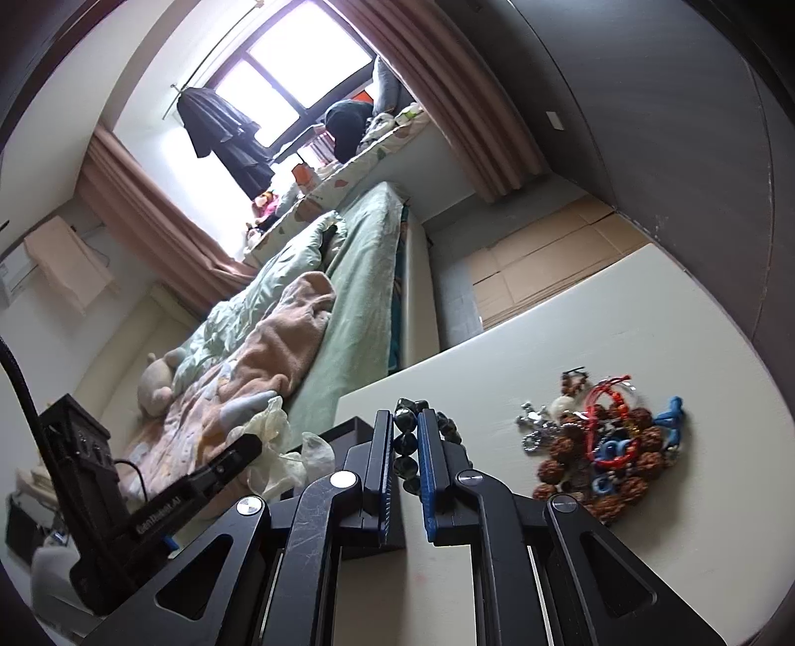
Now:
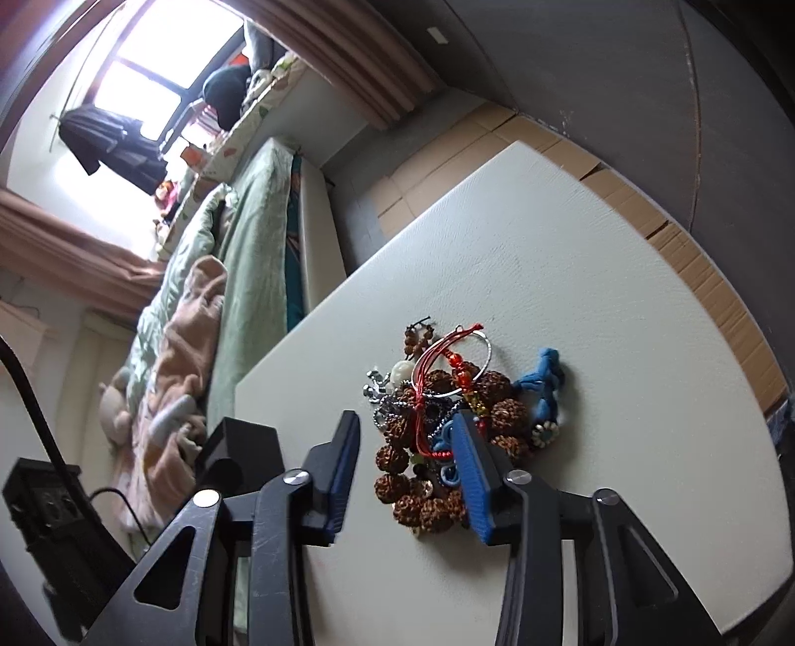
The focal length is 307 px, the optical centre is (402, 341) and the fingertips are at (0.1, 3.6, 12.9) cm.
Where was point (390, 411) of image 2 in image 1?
[550, 433]
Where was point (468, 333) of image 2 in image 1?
[620, 381]
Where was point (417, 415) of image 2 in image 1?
[588, 435]
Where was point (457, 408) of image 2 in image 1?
[612, 433]
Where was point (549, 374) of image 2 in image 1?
[678, 413]
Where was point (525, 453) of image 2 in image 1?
[661, 466]
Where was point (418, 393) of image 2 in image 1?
[589, 419]
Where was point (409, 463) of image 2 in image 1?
[565, 475]
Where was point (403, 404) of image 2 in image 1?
[574, 427]
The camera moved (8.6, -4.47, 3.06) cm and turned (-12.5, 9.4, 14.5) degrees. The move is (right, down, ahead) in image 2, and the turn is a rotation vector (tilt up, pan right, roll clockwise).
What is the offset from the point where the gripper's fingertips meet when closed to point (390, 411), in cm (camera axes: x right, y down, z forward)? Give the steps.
Same point in image 1: (550, 433)
Lens distortion: too large to triangulate
Estimated depth: about 18.6 cm
Right of the camera = (x - centre x) * depth / focal length = (390 - 402) * 18.6 / 307 = -0.7 cm
Down from the camera = (y - centre y) * depth / focal length = (411 - 341) * 18.6 / 307 = 4.2 cm
From the fingertips = (right, down, depth) - fingertips = (-0.7, 4.2, 18.6) - (0.1, 3.6, 12.9) = (-0.8, 0.6, 5.7) cm
Would closing now pinch that exact spot? no
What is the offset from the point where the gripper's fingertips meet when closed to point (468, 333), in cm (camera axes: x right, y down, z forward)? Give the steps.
Same point in image 1: (620, 381)
Lens distortion: too large to triangulate
Estimated depth: about 16.9 cm
Right of the camera = (x - centre x) * depth / focal length = (468 - 402) * 16.9 / 307 = 3.6 cm
Down from the camera = (y - centre y) * depth / focal length = (333 - 341) * 16.9 / 307 = -0.4 cm
From the fingertips = (right, down, depth) - fingertips = (3.6, -0.4, 16.9) - (0.1, 3.6, 12.9) = (3.5, -4.0, 4.0) cm
Would closing now pinch that exact spot? no
